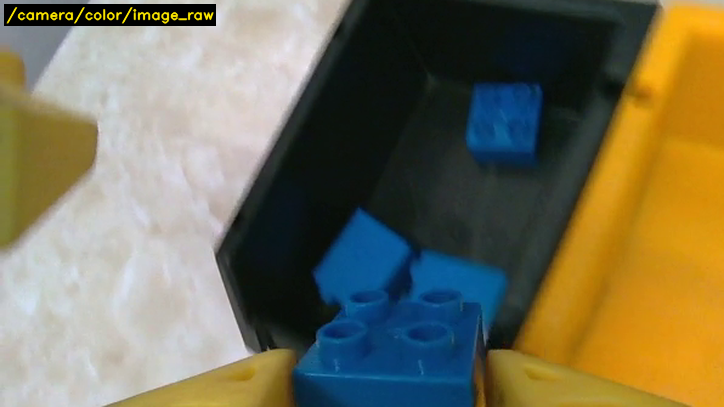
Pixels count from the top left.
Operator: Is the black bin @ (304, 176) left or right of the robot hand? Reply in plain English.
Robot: To reach the black bin @ (304, 176), the hand has to go left.
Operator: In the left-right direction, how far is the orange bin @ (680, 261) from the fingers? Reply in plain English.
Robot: The lateral move that lines the hand up with the orange bin @ (680, 261) is 11.8 centimeters to the right.
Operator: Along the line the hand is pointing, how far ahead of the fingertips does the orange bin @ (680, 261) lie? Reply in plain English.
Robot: The fingertips would draw level with the orange bin @ (680, 261) after a forward move of 9.2 centimeters.
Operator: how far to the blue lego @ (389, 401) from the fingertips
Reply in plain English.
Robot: The gap between the jaw tips and the blue lego @ (389, 401) is about 0.9 centimeters.
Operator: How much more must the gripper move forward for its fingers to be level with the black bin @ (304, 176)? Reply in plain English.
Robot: Depth-wise, along the approach, the black bin @ (304, 176) lies in front of the fingers by 12.2 centimeters.
